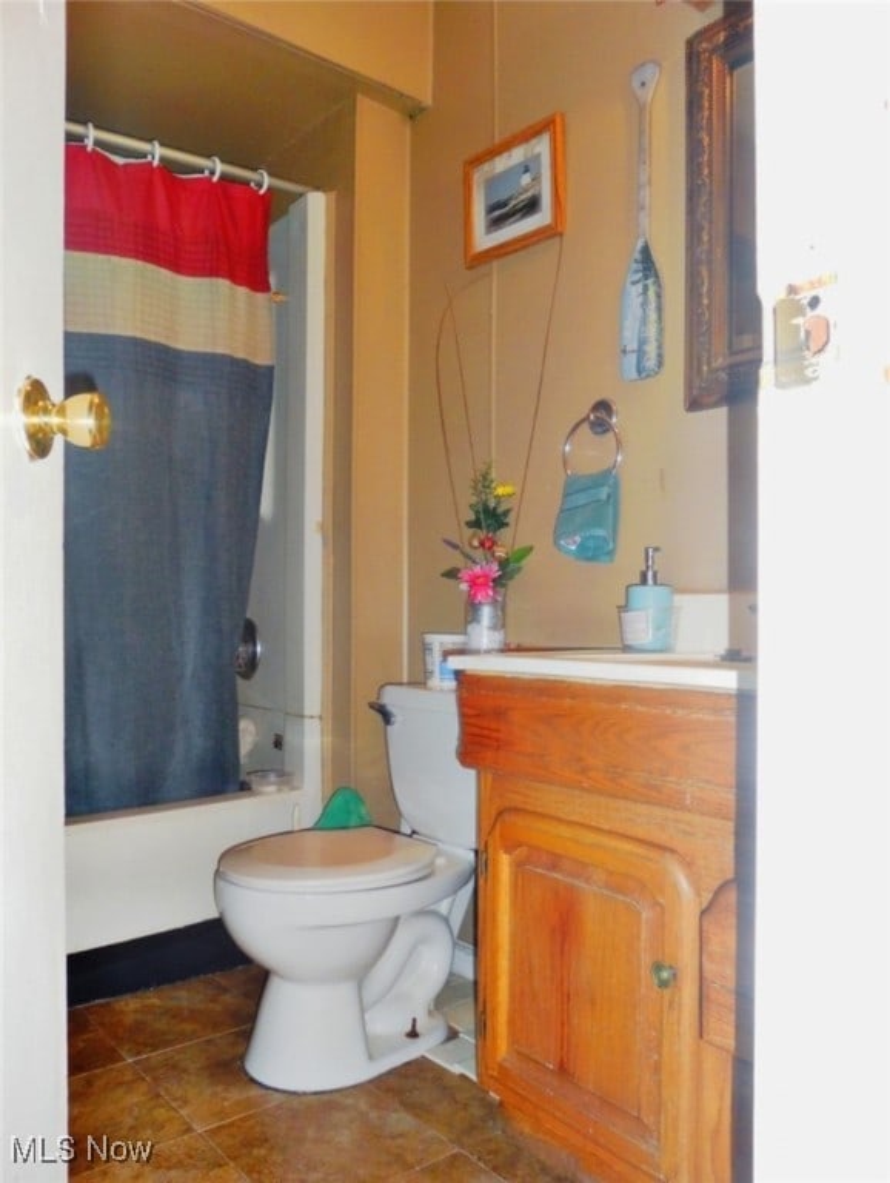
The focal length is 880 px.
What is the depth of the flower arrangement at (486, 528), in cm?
186.6
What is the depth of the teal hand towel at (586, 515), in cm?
171.6
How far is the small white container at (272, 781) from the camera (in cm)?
218.8
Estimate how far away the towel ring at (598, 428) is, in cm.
172.9
